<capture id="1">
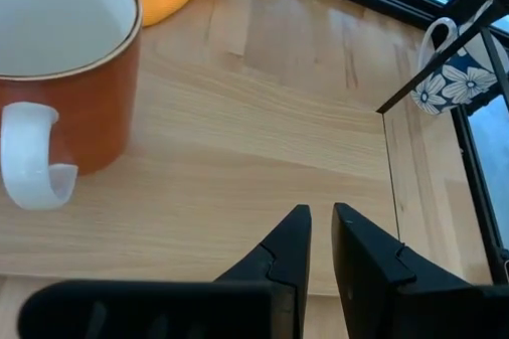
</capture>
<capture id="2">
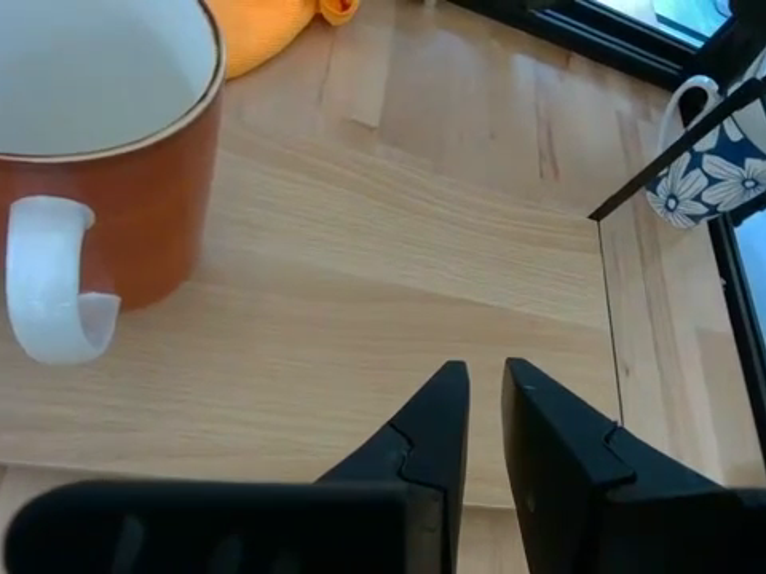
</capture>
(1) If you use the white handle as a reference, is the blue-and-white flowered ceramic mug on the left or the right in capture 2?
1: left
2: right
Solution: 2: right
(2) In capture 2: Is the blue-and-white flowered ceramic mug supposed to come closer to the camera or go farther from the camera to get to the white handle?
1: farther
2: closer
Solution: 2: closer
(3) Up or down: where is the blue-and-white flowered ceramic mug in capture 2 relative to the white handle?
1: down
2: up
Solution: 2: up
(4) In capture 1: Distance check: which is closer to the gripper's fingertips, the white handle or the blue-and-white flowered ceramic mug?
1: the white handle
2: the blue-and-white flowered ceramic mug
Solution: 1: the white handle
